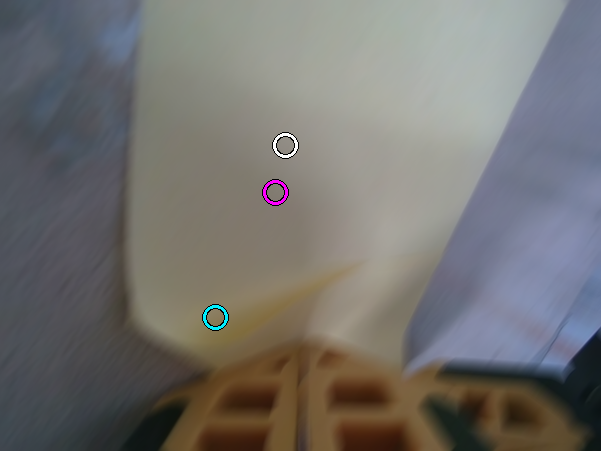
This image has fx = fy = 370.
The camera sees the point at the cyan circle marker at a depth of 68 mm.
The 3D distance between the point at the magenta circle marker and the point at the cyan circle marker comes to 26 mm.
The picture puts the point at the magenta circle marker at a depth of 64 mm.
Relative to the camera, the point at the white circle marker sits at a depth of 61 mm.
